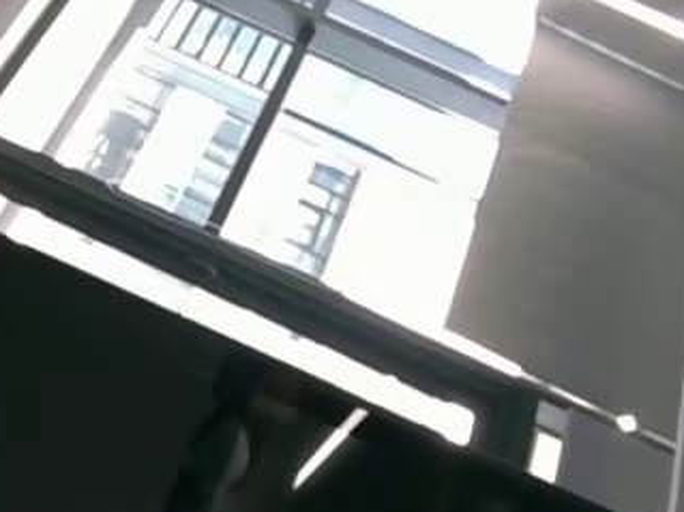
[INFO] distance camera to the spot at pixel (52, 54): 324 cm.
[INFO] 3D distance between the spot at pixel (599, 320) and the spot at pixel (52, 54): 214 cm.
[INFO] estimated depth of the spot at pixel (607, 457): 325 cm.
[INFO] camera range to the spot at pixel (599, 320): 351 cm.
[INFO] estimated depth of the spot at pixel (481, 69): 391 cm.
